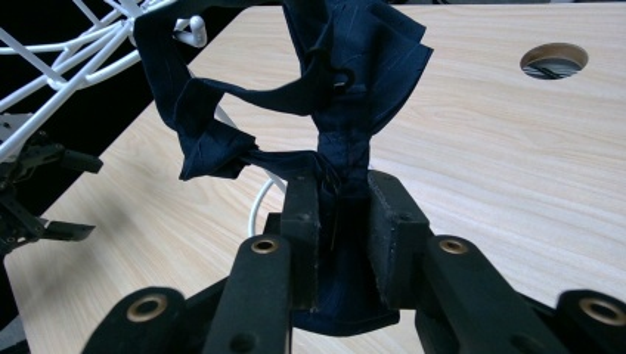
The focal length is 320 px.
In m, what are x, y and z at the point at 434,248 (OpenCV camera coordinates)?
(0.028, 0.016, 0.072)

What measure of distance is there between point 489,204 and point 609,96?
0.13m

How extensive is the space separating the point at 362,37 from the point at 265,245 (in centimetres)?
6.4

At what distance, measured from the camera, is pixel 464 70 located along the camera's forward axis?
12.68 inches

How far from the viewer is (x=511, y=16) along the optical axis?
33.6cm

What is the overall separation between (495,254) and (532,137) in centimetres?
10.5

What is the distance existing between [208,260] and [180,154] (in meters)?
0.18

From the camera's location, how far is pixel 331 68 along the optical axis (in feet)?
0.29

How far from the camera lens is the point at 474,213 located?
242 millimetres

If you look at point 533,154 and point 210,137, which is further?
point 533,154

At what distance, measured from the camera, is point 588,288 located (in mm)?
192

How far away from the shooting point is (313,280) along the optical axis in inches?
3.03

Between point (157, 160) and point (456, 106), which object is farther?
point (157, 160)

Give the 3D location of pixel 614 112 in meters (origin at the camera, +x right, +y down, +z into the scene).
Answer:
(0.230, -0.050, 0.242)

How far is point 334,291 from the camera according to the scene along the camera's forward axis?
0.09 meters

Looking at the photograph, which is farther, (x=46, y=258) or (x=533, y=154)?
(x=46, y=258)

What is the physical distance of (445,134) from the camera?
0.952ft
